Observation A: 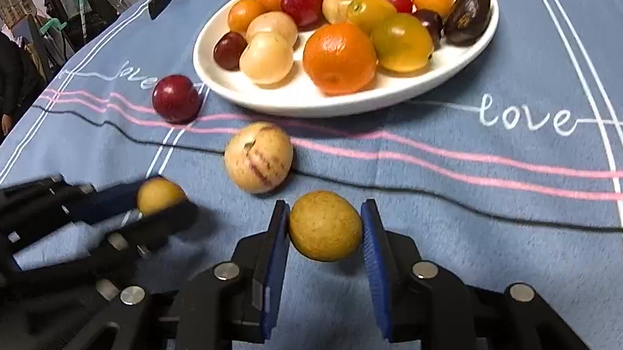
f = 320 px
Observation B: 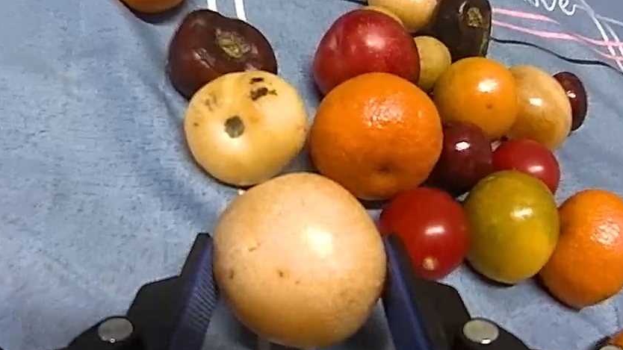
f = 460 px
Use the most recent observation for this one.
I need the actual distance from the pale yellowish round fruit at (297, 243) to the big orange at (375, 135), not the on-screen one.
About 5.0 cm.

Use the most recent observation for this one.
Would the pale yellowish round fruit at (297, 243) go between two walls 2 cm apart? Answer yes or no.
No

